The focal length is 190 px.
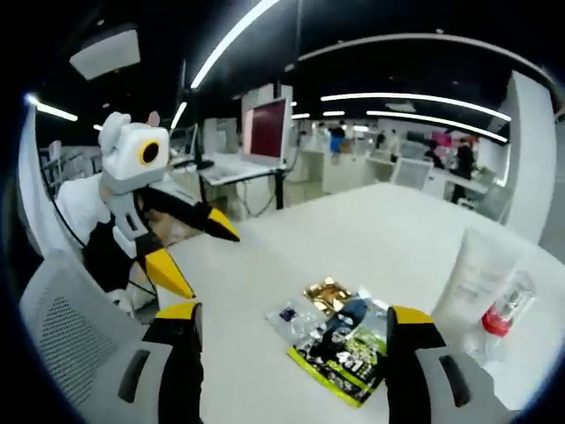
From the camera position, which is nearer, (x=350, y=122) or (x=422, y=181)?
(x=422, y=181)

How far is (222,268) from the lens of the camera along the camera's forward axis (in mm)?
341

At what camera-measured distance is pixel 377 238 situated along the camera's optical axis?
17.42 inches

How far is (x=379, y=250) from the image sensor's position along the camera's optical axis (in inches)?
15.57

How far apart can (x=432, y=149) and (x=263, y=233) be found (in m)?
4.154

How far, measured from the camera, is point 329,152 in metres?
2.679

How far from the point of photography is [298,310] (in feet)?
0.839

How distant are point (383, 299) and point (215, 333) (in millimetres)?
263

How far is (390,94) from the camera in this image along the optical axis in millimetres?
3131

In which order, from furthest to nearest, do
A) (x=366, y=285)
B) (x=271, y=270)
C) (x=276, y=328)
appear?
(x=271, y=270) > (x=366, y=285) > (x=276, y=328)

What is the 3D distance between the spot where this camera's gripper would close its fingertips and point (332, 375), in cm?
13.0

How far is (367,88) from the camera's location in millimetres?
3339

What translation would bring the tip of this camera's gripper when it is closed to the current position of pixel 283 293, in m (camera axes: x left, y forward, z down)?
(0.028, 0.159, 0.063)

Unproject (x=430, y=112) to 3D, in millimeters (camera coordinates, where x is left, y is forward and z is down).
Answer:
(-3035, 2808, -2403)

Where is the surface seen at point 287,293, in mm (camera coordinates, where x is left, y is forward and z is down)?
(11, 287, 119)

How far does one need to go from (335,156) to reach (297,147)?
37.48 inches

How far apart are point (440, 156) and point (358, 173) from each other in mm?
2138

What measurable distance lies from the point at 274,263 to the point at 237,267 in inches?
2.92

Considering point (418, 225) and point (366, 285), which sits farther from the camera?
point (418, 225)

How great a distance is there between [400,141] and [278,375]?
4.531m

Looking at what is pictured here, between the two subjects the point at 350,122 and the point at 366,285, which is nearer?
the point at 366,285

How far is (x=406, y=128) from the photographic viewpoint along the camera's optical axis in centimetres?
336.3

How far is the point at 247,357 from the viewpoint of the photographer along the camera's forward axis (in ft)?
0.592

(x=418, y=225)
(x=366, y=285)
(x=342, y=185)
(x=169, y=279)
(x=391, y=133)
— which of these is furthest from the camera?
(x=391, y=133)

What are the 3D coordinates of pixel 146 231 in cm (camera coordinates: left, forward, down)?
(13.2, 12.8, 1.0)

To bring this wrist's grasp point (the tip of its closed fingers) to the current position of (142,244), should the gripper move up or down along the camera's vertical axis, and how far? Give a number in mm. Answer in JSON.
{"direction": "up", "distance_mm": 35}

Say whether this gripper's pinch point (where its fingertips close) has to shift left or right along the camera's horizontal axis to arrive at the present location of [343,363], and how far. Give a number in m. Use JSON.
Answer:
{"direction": "right", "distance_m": 0.048}
